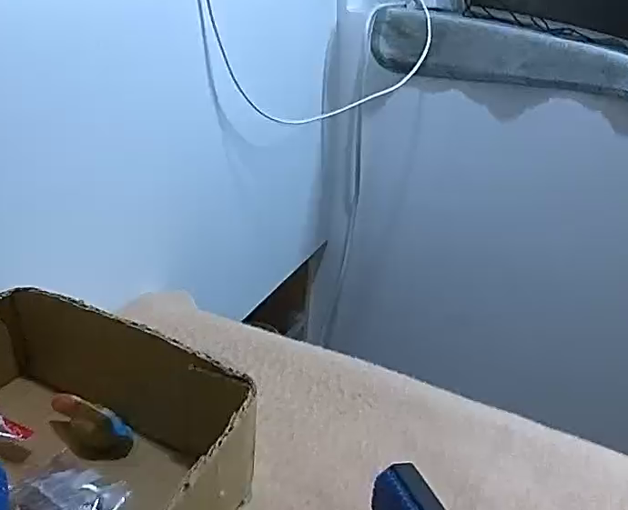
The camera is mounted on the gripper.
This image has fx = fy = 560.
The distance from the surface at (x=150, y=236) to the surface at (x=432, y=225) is 41.0 cm.
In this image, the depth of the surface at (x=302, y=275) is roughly 80.5 cm.
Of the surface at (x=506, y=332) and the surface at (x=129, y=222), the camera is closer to the surface at (x=129, y=222).
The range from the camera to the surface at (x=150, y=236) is 41.7 cm.
